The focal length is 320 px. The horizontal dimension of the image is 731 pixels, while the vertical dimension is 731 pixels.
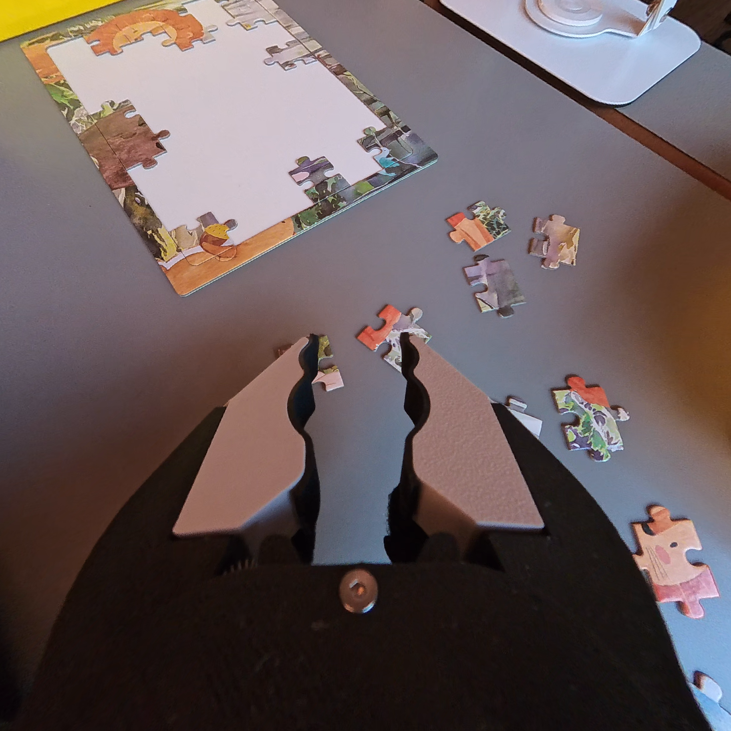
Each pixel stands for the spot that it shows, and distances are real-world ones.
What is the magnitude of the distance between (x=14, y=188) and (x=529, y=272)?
35.9 cm

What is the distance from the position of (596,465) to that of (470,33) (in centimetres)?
40.0

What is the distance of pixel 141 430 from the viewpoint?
0.566 ft

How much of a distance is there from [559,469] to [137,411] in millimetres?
198

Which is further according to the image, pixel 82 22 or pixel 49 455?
pixel 82 22

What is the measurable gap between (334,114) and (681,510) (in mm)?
351

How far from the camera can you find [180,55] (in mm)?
277

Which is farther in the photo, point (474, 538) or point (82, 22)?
point (82, 22)

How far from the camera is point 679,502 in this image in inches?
6.79

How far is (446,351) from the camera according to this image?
0.20m

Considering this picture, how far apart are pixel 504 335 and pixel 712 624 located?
0.554 feet

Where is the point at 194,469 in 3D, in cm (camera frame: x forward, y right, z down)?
(7.4, -4.0, 2.4)

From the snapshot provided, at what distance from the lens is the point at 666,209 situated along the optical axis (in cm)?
24.4

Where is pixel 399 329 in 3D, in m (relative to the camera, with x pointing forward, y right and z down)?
(0.199, 0.020, -0.022)

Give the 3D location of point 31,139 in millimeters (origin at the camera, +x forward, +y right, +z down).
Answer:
(238, -248, -167)

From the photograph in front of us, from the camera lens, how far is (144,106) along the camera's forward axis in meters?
0.25

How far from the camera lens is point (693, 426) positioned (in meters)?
0.19

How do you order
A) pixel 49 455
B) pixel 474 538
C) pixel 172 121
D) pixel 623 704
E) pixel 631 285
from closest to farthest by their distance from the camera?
1. pixel 623 704
2. pixel 474 538
3. pixel 49 455
4. pixel 631 285
5. pixel 172 121

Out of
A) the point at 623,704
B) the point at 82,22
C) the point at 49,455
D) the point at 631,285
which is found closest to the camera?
the point at 623,704

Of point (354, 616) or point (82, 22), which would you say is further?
point (82, 22)

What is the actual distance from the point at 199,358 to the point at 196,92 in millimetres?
234

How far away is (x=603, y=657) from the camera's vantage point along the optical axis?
0.04m

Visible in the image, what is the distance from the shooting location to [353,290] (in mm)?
208
